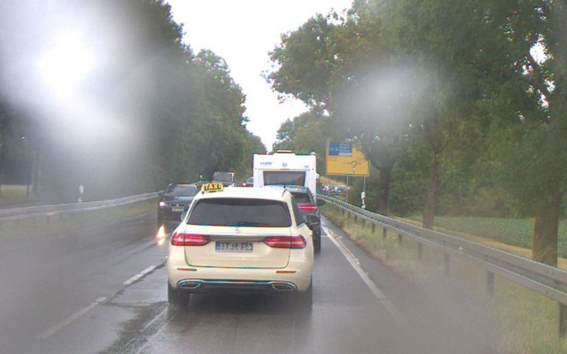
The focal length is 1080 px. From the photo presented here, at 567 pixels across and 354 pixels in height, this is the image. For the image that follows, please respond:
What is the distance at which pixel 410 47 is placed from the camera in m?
21.9

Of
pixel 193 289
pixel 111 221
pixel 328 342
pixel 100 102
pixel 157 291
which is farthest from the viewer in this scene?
pixel 100 102

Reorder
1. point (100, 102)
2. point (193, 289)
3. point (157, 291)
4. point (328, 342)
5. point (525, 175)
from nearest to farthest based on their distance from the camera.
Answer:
point (328, 342) < point (193, 289) < point (157, 291) < point (525, 175) < point (100, 102)

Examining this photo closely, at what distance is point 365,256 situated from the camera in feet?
78.0

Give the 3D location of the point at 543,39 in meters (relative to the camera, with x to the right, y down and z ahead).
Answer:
(5.51, -2.77, 22.78)

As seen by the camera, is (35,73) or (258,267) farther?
(35,73)

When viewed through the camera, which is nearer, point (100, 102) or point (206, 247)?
point (206, 247)

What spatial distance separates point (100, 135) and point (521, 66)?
31.9 m

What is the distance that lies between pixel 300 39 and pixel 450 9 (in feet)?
140

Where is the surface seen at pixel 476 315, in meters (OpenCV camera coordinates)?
(2.13, 1.46, 11.88)

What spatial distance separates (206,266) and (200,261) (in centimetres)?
9

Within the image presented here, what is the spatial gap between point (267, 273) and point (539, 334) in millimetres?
3580

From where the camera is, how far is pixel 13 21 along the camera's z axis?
146 ft

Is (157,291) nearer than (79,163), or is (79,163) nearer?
(157,291)

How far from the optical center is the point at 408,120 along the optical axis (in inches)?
1623

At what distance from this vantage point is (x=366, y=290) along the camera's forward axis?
15.9 m

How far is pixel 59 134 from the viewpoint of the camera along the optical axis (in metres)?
51.4

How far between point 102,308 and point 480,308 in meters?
4.56

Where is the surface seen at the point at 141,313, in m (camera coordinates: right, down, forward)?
(-1.67, 1.54, 12.78)

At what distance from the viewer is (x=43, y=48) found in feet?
143

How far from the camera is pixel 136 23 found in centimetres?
5240

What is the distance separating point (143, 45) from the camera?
5417 centimetres

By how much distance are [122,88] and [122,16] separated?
129 inches
